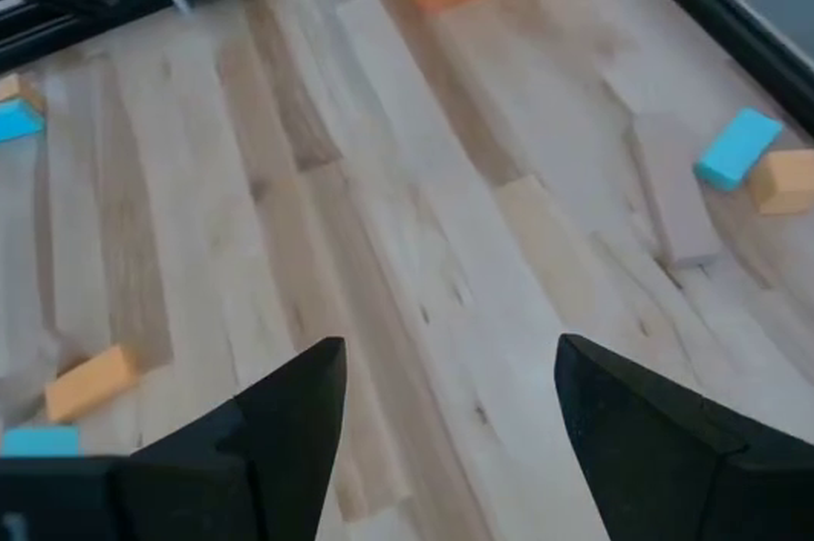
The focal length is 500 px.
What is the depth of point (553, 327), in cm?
32.7
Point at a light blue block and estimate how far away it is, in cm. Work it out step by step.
Position in the image: (738, 145)
Edge pixels: (719, 134), (756, 163)
Span in pixels = √((756 − 719)² + (163 − 134)²) = 47 px
Actual span ≈ 3.1 cm
Depth = focal length × actual span ÷ span in pixels = 500 × 3.1 ÷ 47 = 33.0 cm
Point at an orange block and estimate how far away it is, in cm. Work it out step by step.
Position in the image: (788, 178)
Edge pixels: (786, 150), (786, 214)
Span in pixels = 214 − 150 = 64 px
Actual span ≈ 4.2 cm
Depth = focal length × actual span ÷ span in pixels = 500 × 4.2 ÷ 64 = 32.8 cm
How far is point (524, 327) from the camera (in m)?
0.330
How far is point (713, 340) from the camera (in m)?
0.308
